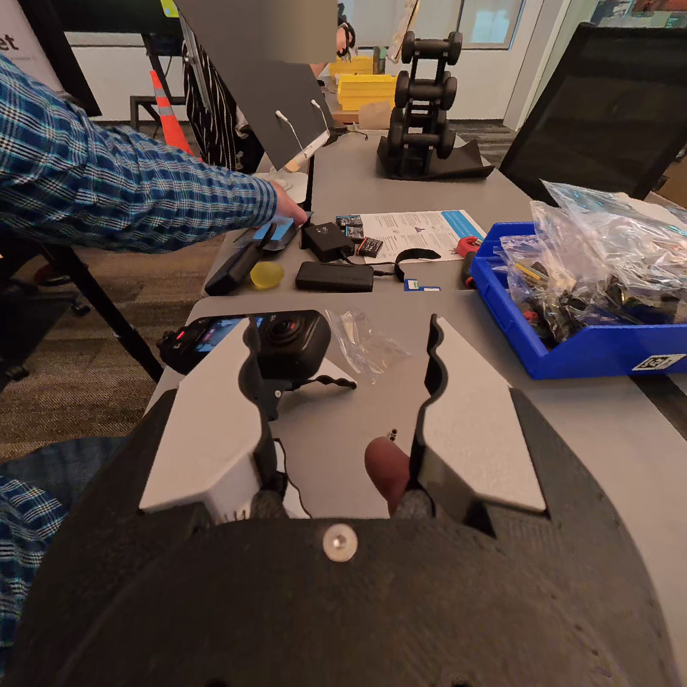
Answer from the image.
Is the surface at (403, 192) further away from the camera than the mount at (272, 395)? (Y/N)

Y

the surface at (259, 310) or the surface at (467, 197) nearer to camera
Tell me briefly.

Looks like the surface at (259, 310).

Distance from camera to the surface at (305, 293): does it exceed 0.4 m? (Y/N)

Y

Distance to the surface at (582, 16) exceeds distance to the surface at (593, 426) by how much? Tell me briefly.

2.935 m farther.

